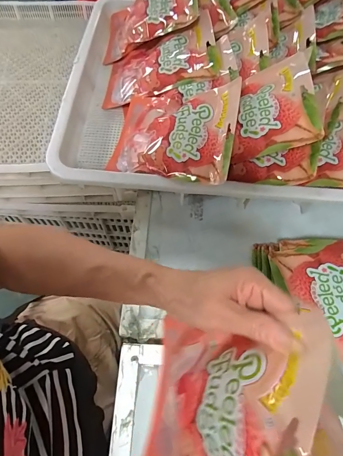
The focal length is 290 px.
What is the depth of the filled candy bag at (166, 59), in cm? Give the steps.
Opposite edges: (102, 107), (208, 11)
Real size: about 26.1 cm
Apparent size = sqrt((208 - 102)^2 + (107 - 11)^2) = 143 px
Depth = focal length * real size / apparent size = 290 * 26.1 / 143 = 52.9 cm
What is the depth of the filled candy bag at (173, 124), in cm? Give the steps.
Opposite edges: (106, 169), (240, 77)
Real size: about 24.9 cm
Apparent size = sqrt((240 - 106)^2 + (169 - 77)^2) = 163 px
Depth = focal length * real size / apparent size = 290 * 24.9 / 163 = 44.3 cm
